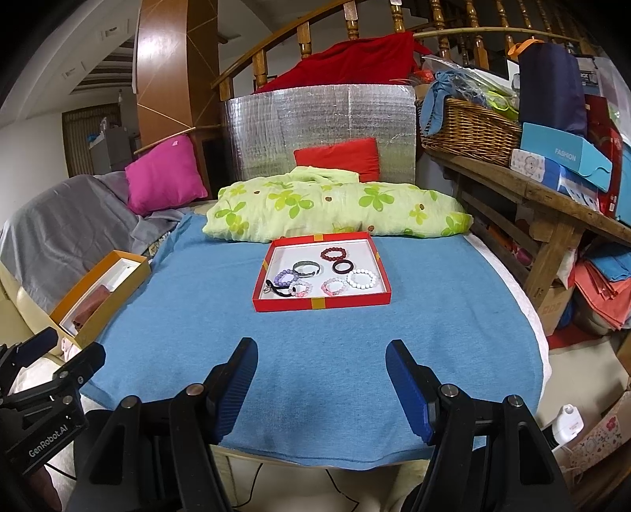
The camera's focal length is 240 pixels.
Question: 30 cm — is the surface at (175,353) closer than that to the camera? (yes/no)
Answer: no

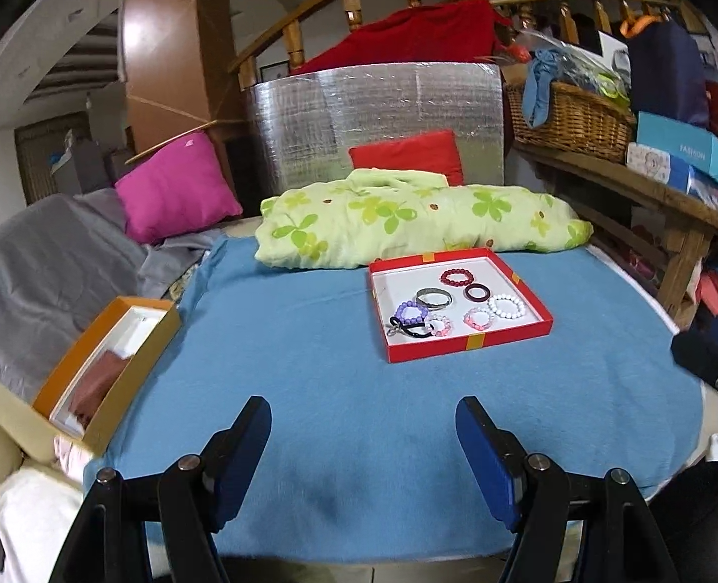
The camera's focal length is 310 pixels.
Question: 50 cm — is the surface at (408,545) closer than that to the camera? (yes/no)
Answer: yes

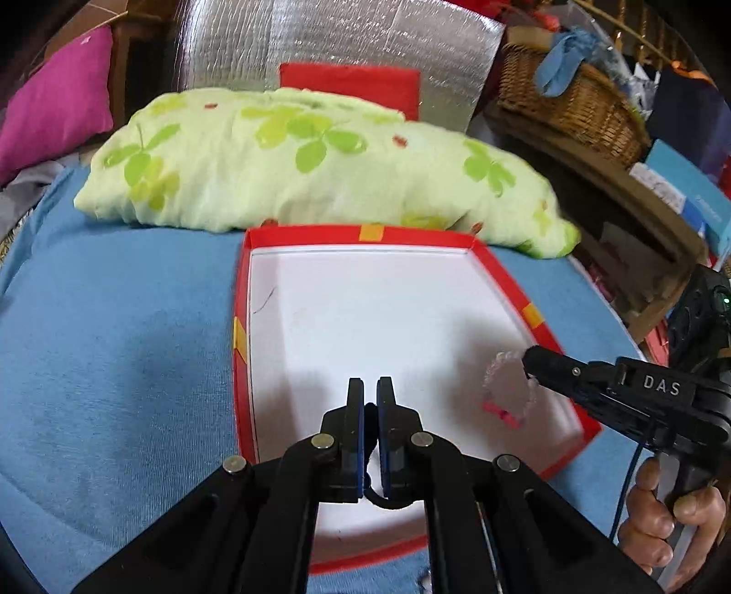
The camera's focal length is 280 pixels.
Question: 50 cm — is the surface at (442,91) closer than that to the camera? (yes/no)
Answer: no

